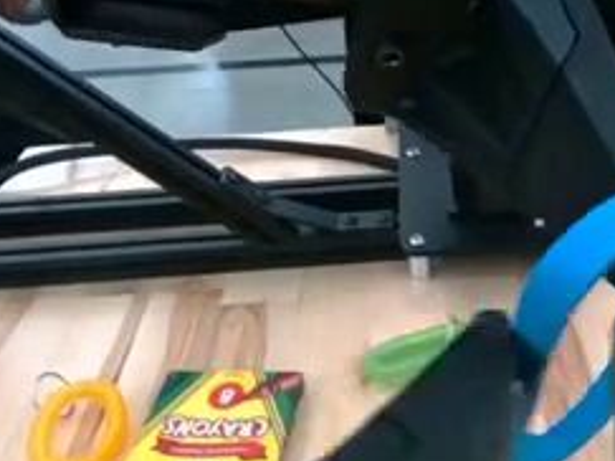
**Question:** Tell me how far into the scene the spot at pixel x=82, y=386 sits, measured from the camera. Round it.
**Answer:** 45 centimeters

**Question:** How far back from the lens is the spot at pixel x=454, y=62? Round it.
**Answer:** 15 centimeters

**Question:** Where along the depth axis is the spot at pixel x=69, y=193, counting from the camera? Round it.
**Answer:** 63 centimeters

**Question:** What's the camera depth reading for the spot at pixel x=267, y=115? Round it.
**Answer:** 244 centimeters

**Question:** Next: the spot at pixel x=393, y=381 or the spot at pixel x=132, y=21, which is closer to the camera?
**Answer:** The spot at pixel x=132, y=21

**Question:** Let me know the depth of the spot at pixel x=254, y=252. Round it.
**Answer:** 52 centimeters

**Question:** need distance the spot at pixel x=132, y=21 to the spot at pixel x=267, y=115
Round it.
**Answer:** 229 centimeters

